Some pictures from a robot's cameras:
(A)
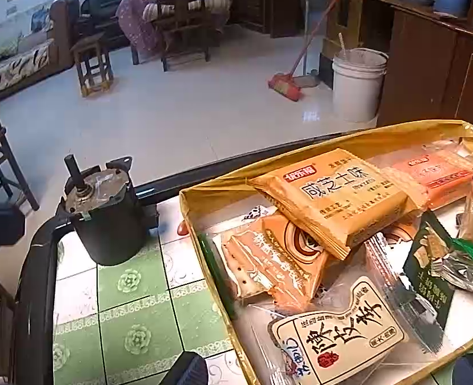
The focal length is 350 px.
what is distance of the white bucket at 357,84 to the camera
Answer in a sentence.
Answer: The image puts the white bucket at 357,84 at a depth of 5.8 ft.
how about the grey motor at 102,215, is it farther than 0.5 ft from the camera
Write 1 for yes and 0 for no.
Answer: 1
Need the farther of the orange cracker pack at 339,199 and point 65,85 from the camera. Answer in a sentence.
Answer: Between the orange cracker pack at 339,199 and point 65,85, the one lying at greater depth is point 65,85.
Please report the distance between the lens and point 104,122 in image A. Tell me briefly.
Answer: The depth of point 104,122 in image A is 7.7 ft.
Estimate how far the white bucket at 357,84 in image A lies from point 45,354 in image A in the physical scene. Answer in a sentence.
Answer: The segment joining point 45,354 in image A and the white bucket at 357,84 in image A has a length of 6.1 ft.
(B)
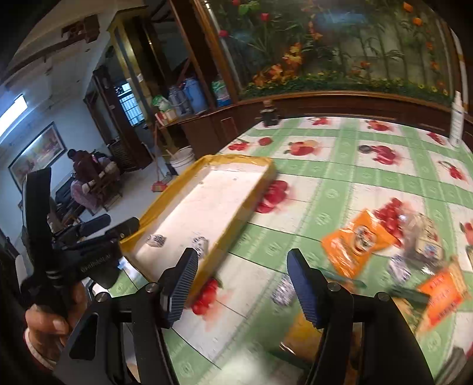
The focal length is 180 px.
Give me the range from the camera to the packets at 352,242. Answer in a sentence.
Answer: The camera is separated from the packets at 352,242 by 0.6 ft.
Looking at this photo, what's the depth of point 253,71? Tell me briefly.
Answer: Looking through the camera, point 253,71 is about 4.0 ft away.
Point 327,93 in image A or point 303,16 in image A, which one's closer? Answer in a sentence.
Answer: Checking point 303,16 in image A against point 327,93 in image A, the one with less depth is point 327,93 in image A.
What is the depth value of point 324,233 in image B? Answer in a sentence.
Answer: From the lens, point 324,233 in image B is about 0.7 ft away.
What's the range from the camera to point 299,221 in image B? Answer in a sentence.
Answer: The distance from the camera to point 299,221 in image B comes out to 0.8 ft.
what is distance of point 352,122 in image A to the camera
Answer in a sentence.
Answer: The z-distance from the camera to point 352,122 in image A is 6.2 ft.
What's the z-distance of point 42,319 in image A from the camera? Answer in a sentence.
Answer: The distance from the camera to point 42,319 in image A comes out to 0.7 ft.
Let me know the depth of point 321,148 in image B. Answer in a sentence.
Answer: Point 321,148 in image B appears at a camera distance of 1.3 ft.
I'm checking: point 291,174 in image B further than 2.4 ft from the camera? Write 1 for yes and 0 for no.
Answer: 0
